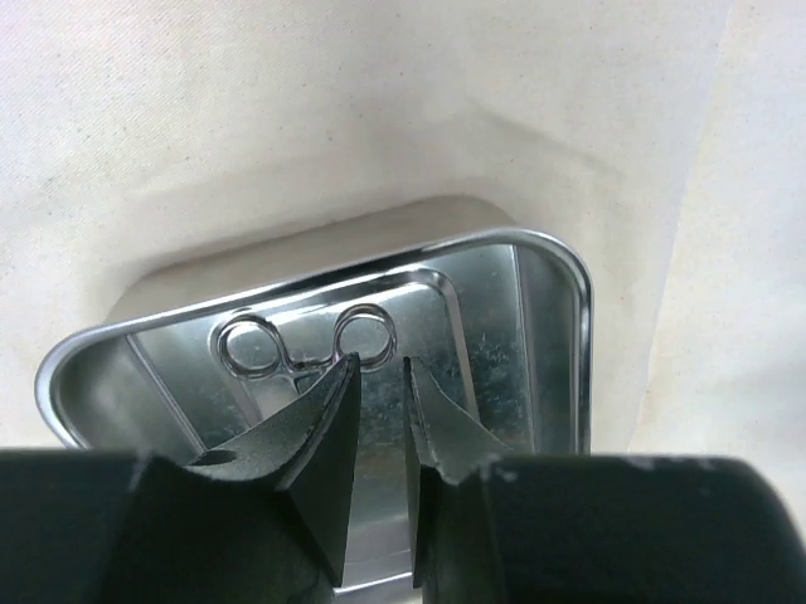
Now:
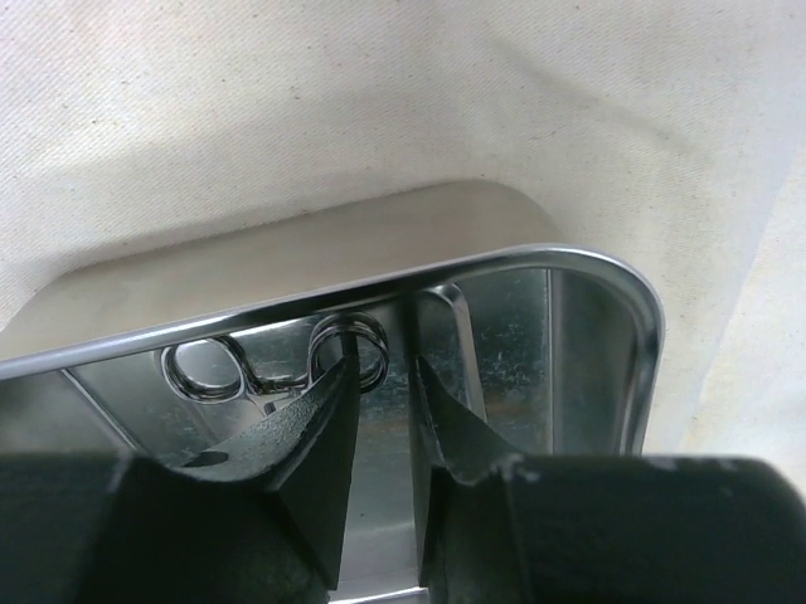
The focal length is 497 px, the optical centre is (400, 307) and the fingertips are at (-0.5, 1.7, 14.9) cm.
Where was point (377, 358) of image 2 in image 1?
[387, 340]
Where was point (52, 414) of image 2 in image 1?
[126, 386]
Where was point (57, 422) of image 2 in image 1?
[130, 393]
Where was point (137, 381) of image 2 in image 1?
[192, 361]
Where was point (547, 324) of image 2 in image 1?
[519, 307]
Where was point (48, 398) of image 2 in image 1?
[122, 369]
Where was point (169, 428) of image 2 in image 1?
[215, 407]
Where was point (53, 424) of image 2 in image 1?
[128, 395]
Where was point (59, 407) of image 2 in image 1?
[131, 379]
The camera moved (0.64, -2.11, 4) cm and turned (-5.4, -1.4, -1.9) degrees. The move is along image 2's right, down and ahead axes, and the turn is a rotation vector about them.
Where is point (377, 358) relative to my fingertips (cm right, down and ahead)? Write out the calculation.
Match in image 1: (387, 340)
Lens distortion: small
With the camera's turn undone = (387, 340) rotated by (5.4, 1.4, 1.9) degrees = (399, 293)
Disparity in y = 293 - 358 = -65 px
Pixels from centre = 293 - 307 = -14 px
Depth = (focal length * move down - pixels from centre * move ahead) / disparity = (497 * (-2.11) - (-14) * 4) / (-65) = (-1048.67 - (-56)) / (-65) = -992.67 / (-65) = 15.3 cm
Right of the camera = (x - centre x) * depth / focal length = (377 - 400) * 15.3 / 497 = -0.7 cm
Down from the camera = (y - centre y) * depth / focal length = (358 - 307) * 15.3 / 497 = 1.6 cm
From the fingertips = (right, down, depth) - fingertips = (-0.7, 1.6, 15.3) - (-0.5, 1.7, 14.9) = (-0.2, -0.1, 0.4) cm
Between the fingers? yes
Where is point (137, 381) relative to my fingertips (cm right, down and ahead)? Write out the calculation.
Match in image 1: (192, 361)
Lens distortion: small
With the camera's turn undone = (192, 361) rotated by (5.4, 1.4, 1.9) degrees = (206, 307)
Disparity in y = 307 - 381 = -74 px
Pixels from centre = 307 - 307 = 0 px
Depth = (focal length * move down - pixels from centre * move ahead) / disparity = (497 * (-2.11) - 0 * 4) / (-74) = (-1048.67 - 0) / (-74) = -1048.67 / (-74) = 14.2 cm
Right of the camera = (x - centre x) * depth / focal length = (137 - 400) * 14.2 / 497 = -7.5 cm
Down from the camera = (y - centre y) * depth / focal length = (381 - 307) * 14.2 / 497 = 2.1 cm
From the fingertips = (right, down, depth) - fingertips = (-7.5, 2.1, 14.2) - (-0.5, 1.7, 14.9) = (-7.0, 0.4, -0.7) cm
Between the fingers? no
